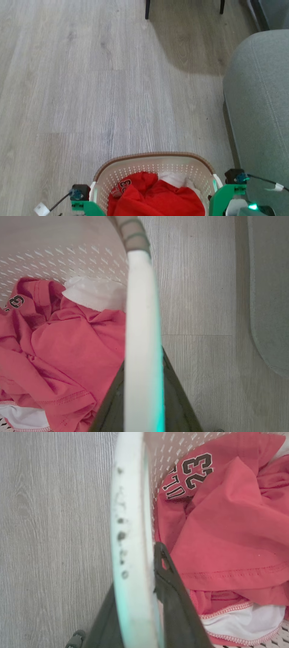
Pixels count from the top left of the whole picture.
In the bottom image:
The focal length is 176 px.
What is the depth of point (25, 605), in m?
0.35
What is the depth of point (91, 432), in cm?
38.5
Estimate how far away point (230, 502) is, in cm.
12.4
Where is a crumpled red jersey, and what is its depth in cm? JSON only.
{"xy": [266, 519], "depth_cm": 12.5}
